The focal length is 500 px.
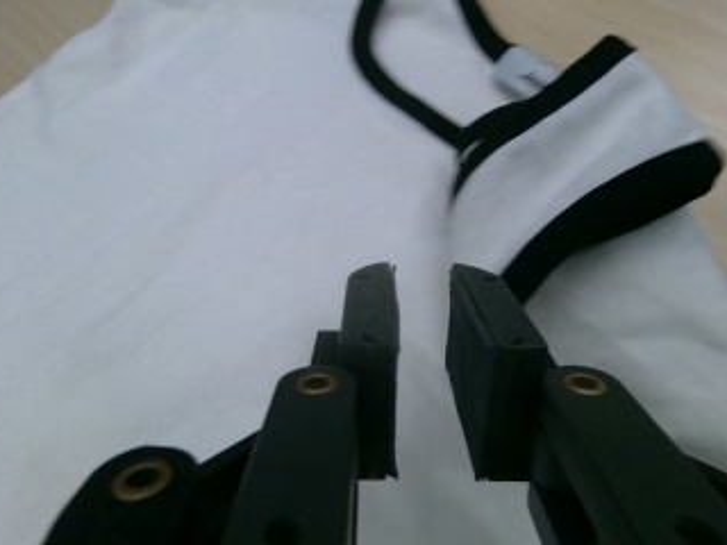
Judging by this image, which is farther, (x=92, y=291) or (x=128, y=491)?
(x=92, y=291)

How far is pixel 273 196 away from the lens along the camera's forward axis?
0.552ft

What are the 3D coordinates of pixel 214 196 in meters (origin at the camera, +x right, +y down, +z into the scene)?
(-0.051, -0.026, 0.171)

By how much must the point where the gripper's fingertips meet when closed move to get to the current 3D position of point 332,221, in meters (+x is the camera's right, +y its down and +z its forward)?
(-0.021, -0.023, 0.049)

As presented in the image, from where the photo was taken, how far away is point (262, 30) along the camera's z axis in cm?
21.4

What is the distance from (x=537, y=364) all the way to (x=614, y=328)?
50 millimetres

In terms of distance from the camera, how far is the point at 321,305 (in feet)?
0.48

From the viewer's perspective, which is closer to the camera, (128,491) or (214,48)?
(128,491)

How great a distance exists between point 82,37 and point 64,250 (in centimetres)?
11.9

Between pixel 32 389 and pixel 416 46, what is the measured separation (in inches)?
7.15

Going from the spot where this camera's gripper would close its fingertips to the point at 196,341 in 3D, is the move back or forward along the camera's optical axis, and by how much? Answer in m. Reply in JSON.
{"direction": "forward", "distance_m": 0.034}

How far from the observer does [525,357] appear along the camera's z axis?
71 mm

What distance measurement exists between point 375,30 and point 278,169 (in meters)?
0.08

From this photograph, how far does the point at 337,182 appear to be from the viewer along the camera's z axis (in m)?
0.17

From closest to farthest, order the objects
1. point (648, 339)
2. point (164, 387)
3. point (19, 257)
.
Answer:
point (648, 339) → point (164, 387) → point (19, 257)

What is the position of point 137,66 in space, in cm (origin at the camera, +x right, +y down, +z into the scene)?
(-9.5, -8.7, 21.0)

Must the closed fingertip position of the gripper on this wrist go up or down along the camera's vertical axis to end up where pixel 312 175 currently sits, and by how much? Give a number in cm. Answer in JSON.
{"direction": "up", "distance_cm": 4.0}

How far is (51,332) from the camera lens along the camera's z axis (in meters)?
0.15

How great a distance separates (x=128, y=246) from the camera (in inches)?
6.49

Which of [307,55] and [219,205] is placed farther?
[307,55]

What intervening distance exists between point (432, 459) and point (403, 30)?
6.67 inches

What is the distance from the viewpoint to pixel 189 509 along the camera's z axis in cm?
5.4

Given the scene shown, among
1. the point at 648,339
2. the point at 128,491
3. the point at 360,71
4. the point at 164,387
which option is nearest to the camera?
the point at 128,491

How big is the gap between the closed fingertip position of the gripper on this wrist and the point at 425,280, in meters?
0.04

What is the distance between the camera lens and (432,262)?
0.498ft

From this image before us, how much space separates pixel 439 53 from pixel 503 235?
111 millimetres

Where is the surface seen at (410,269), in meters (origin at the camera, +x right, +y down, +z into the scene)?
(0.014, -0.001, 0.151)
